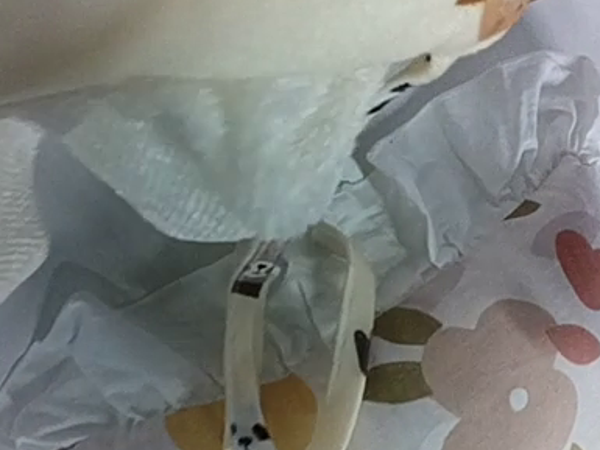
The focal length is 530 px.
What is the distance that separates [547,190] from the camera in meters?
0.19

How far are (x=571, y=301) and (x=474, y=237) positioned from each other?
4.2cm

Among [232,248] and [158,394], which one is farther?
[232,248]

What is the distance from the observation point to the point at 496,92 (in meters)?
0.19

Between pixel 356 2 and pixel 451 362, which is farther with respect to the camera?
pixel 451 362

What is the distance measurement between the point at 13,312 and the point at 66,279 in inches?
1.02

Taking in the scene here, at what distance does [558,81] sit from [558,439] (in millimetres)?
140

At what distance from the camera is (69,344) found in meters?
0.17

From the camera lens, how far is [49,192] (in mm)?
181

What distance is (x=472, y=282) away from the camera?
6.69 inches

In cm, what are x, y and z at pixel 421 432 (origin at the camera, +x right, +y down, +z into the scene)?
(3.7, 6.2, 14.8)

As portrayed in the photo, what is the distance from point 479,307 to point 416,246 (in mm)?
35

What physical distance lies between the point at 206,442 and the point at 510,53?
0.20 meters

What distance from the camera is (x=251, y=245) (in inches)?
7.34

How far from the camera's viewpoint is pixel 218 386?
6.74 inches

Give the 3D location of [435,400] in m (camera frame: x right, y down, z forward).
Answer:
(0.042, 0.053, 0.152)

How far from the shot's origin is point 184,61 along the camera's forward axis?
0.06 meters

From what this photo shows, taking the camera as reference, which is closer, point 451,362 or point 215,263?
point 451,362

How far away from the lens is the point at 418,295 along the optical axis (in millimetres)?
175

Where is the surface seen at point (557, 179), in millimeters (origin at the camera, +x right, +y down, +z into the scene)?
(99, -18, 188)

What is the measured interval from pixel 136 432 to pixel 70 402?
0.03 metres

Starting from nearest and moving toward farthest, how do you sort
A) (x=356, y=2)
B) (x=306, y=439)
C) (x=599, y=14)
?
1. (x=356, y=2)
2. (x=306, y=439)
3. (x=599, y=14)

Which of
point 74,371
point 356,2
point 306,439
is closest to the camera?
point 356,2
